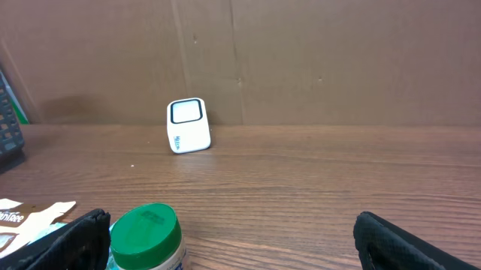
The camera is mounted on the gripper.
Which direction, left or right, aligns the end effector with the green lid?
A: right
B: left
B
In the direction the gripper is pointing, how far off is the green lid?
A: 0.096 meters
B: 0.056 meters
A
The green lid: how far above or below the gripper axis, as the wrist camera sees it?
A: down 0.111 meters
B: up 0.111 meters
A
